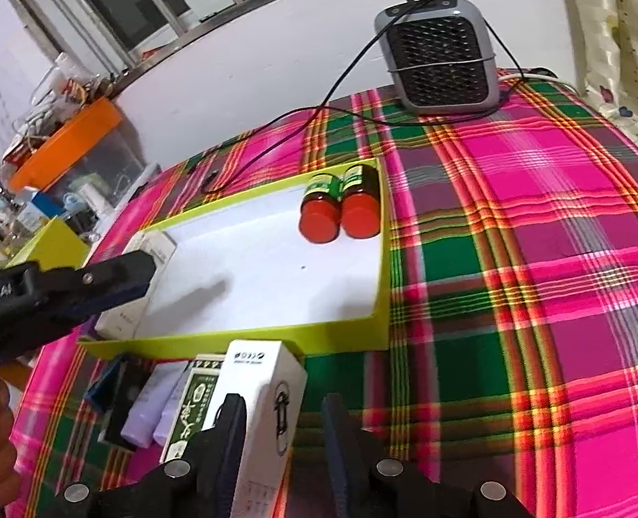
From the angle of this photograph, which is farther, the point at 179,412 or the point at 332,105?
the point at 332,105

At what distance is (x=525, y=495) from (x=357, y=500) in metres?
0.102

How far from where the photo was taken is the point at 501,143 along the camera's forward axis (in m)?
0.277

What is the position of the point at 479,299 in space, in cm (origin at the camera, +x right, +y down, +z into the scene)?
(9.3, 2.0, 18.0)

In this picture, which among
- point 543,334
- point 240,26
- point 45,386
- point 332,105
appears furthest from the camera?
point 240,26

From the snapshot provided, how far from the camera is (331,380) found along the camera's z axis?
181mm

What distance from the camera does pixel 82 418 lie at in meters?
0.235

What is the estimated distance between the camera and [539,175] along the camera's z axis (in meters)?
0.231

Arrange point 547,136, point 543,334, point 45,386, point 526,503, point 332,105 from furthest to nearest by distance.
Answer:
1. point 332,105
2. point 45,386
3. point 547,136
4. point 543,334
5. point 526,503

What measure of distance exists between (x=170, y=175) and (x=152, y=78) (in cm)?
27.1

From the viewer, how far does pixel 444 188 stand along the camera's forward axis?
0.851 feet

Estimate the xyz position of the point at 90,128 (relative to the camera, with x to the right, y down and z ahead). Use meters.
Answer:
(-0.441, -0.285, 0.537)

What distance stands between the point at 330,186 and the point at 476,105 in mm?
205

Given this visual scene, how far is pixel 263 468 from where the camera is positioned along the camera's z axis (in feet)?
0.435

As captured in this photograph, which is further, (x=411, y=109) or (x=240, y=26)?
(x=240, y=26)

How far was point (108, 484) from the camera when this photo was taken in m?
0.176

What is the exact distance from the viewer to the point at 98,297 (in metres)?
0.147

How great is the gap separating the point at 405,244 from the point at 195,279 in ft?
0.604

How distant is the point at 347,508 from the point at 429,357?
11.8cm

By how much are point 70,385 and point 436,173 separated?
0.420 metres

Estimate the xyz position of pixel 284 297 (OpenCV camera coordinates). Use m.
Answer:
(-0.024, 0.027, 0.236)

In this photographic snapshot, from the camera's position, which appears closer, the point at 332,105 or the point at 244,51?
the point at 332,105

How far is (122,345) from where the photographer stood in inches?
9.17
